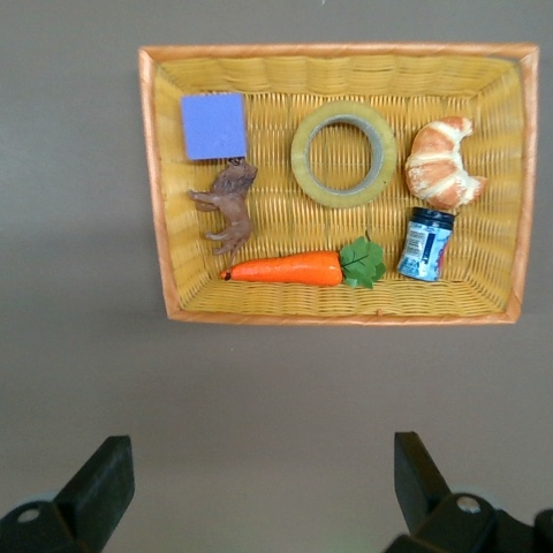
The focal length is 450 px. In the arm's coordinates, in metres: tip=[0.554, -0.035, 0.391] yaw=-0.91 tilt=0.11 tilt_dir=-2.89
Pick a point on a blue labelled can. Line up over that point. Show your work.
Blue labelled can: pixel (431, 227)
Spot straight below the gripper: (295, 262)
Error right in the image ≈ 0.150 m
Error up in the image ≈ 0.040 m
Image right, in the arm's axes = (cos(yaw), sin(yaw)) = (cos(-0.91), sin(-0.91)) = (0.614, -0.790)
Image up, in the arm's axes = (-sin(yaw), cos(yaw)) = (0.790, 0.614)
Move = error right × image right + error up × image up = 0.150 × (0.614, -0.790) + 0.040 × (0.790, 0.614) = (0.124, -0.094) m
Target = tip + move = (0.554, -0.035) + (0.124, -0.094) = (0.678, -0.129) m
Length of the move = √(0.124² + (-0.094)²) = 0.156 m
Lined up already (within 0.02 m)? 0.156 ≥ 0.02, so no
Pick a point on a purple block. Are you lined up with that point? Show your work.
Purple block: pixel (213, 118)
Spot straight below the gripper: (295, 262)
Error right in the image ≈ -0.076 m
Error up in the image ≈ 0.154 m
Image right, in the arm's axes = (cos(yaw), sin(yaw)) = (cos(-0.91), sin(-0.91)) = (0.614, -0.790)
Image up, in the arm's axes = (-sin(yaw), cos(yaw)) = (0.790, 0.614)
Move = error right × image right + error up × image up = -0.076 × (0.614, -0.790) + 0.154 × (0.790, 0.614) = (0.075, 0.155) m
Target = tip + move = (0.554, -0.035) + (0.075, 0.155) = (0.629, 0.120) m
Length of the move = √(0.075² + 0.155²) = 0.172 m
Lined up (within 0.02 m)? 0.172 ≥ 0.02, so no
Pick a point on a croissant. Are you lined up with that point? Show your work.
Croissant: pixel (438, 179)
Spot straight below the gripper: (295, 262)
Error right in the image ≈ 0.154 m
Error up in the image ≈ 0.093 m
Image right, in the arm's axes = (cos(yaw), sin(yaw)) = (cos(-0.91), sin(-0.91)) = (0.614, -0.790)
Image up, in the arm's axes = (-sin(yaw), cos(yaw)) = (0.790, 0.614)
Move = error right × image right + error up × image up = 0.154 × (0.614, -0.790) + 0.093 × (0.790, 0.614) = (0.168, -0.065) m
Target = tip + move = (0.554, -0.035) + (0.168, -0.065) = (0.722, -0.100) m
Length of the move = √(0.168² + (-0.065)²) = 0.180 m
Lined up (within 0.02 m)? 0.180 ≥ 0.02, so no
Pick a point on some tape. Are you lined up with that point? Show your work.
Tape: pixel (356, 114)
Spot straight below the gripper: (295, 262)
Error right in the image ≈ 0.068 m
Error up in the image ≈ 0.160 m
Image right, in the arm's axes = (cos(yaw), sin(yaw)) = (cos(-0.91), sin(-0.91)) = (0.614, -0.790)
Image up, in the arm's axes = (-sin(yaw), cos(yaw)) = (0.790, 0.614)
Move = error right × image right + error up × image up = 0.068 × (0.614, -0.790) + 0.160 × (0.790, 0.614) = (0.168, 0.045) m
Target = tip + move = (0.554, -0.035) + (0.168, 0.045) = (0.722, 0.010) m
Length of the move = √(0.168² + 0.045²) = 0.174 m
Lined up (within 0.02 m)? 0.174 ≥ 0.02, so no
